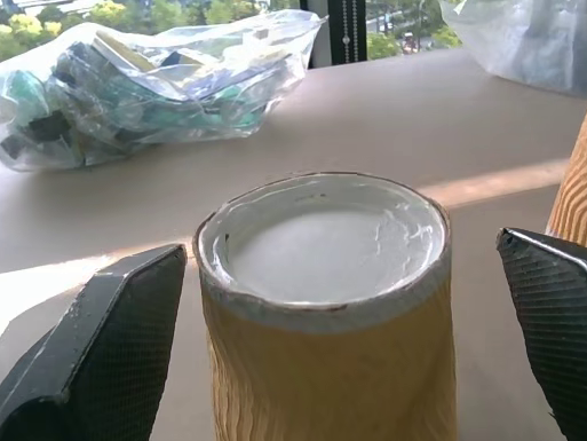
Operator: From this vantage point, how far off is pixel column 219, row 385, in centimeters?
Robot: about 9.8 centimeters
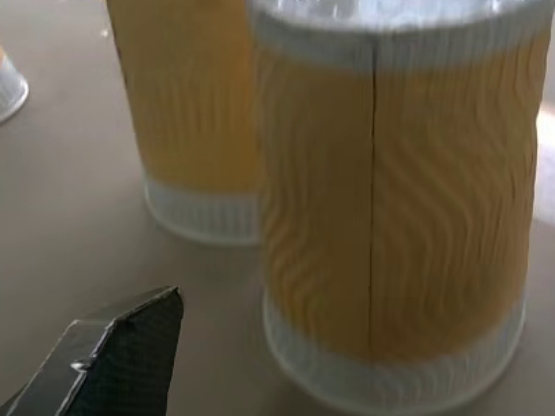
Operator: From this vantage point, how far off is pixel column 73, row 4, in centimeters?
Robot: about 34.7 centimeters
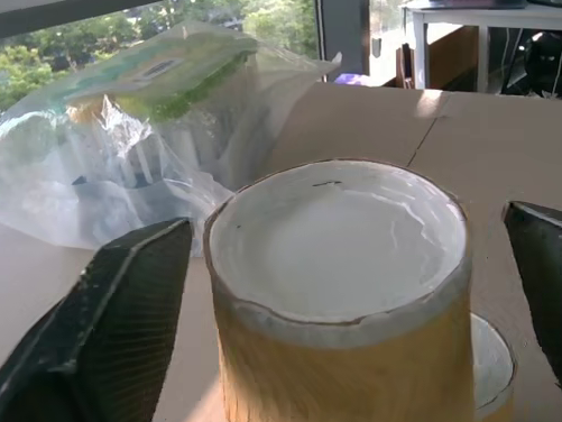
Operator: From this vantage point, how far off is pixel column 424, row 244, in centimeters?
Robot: about 8.3 centimeters
